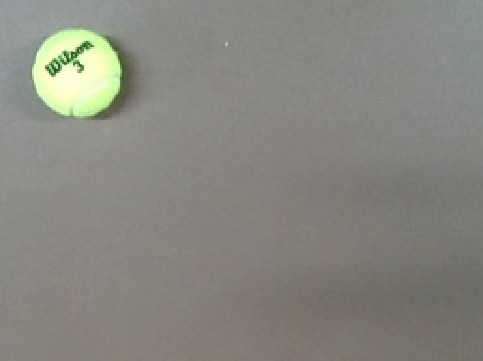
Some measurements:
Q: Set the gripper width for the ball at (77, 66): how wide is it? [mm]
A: 67 mm
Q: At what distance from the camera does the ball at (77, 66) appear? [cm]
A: 54.7 cm
